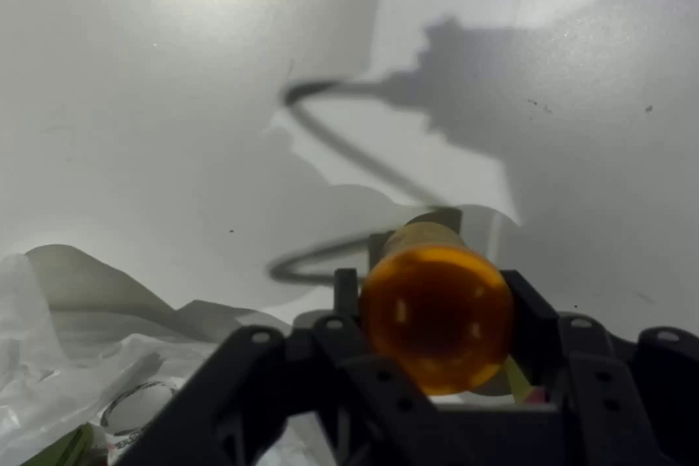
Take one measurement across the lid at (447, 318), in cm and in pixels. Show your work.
Physical span ≈ 4.9 cm
Edges: (381, 260), (500, 365)
Span in the image = sqrt((500 - 381)^2 + (365 - 260)^2) = 159 px
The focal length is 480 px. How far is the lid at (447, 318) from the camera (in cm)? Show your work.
Distance = focal length * physical span / span in the image = 480 * 4.9 / 159 = 14.8 cm
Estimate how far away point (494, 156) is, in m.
0.207
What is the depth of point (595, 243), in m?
0.218
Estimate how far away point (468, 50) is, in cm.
19.1
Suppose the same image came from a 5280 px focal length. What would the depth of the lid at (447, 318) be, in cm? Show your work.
Distance = focal length * physical span / span in the image = 5280 * 4.9 / 159 = 162.7 cm
